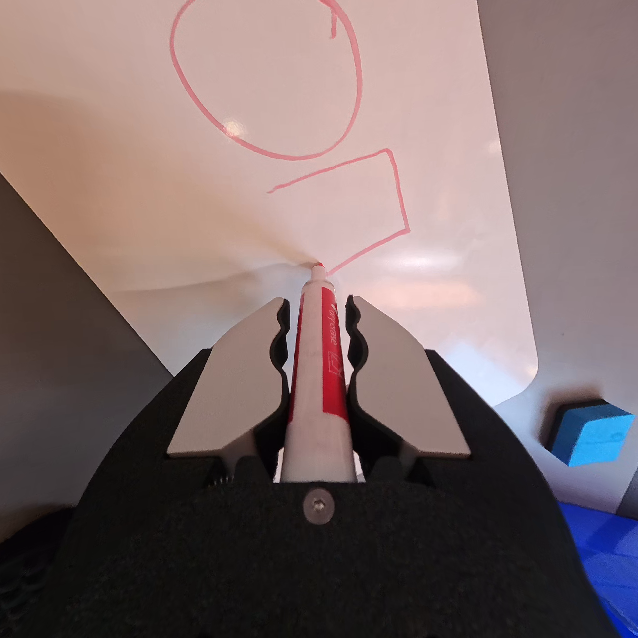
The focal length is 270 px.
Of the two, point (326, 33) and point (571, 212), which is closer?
point (326, 33)

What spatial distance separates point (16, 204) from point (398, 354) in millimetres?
184

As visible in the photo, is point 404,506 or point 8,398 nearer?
point 404,506

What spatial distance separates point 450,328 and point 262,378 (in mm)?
150

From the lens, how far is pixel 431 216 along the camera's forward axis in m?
0.158

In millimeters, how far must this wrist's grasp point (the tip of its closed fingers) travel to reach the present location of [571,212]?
174

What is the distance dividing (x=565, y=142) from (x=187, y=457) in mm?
238

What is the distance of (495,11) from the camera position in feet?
0.425

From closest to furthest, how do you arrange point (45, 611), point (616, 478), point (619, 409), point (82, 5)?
1. point (45, 611)
2. point (82, 5)
3. point (619, 409)
4. point (616, 478)

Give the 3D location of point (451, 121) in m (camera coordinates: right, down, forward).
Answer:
(0.070, -0.105, 0.142)

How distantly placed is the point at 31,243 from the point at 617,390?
42.5 cm

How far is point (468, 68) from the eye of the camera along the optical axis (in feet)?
0.444

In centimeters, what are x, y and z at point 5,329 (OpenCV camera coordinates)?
(-16.7, 0.6, 14.3)

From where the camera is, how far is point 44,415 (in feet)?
0.529

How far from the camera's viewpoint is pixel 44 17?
0.107 metres

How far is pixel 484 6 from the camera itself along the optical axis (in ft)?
0.421

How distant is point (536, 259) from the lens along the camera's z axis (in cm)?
17.8

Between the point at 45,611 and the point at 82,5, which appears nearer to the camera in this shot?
the point at 45,611

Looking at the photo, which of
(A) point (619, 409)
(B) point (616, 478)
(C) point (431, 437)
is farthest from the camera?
(B) point (616, 478)

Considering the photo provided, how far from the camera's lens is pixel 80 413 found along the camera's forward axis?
164 millimetres

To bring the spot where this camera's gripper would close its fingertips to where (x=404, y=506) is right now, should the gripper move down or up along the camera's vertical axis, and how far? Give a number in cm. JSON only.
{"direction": "down", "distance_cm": 4.3}

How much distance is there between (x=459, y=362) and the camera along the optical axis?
196 millimetres

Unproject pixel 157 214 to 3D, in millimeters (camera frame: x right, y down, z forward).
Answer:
(-82, -53, 136)

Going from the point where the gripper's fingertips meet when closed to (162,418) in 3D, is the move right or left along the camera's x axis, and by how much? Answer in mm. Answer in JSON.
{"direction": "left", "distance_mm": 41}

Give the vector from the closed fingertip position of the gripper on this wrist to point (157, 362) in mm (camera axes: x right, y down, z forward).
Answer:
(-97, 34, 17)

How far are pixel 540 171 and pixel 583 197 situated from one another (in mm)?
38
